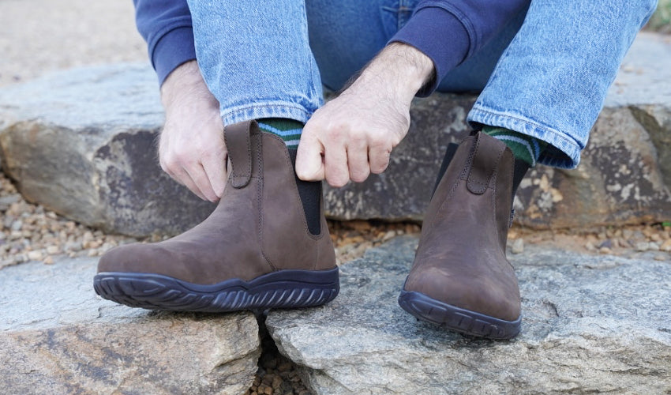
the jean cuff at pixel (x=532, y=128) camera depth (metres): 1.25
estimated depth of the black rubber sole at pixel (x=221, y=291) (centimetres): 120
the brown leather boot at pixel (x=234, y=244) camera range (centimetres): 122
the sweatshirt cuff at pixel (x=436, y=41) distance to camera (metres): 1.30
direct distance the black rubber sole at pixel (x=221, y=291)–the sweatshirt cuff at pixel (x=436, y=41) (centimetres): 43
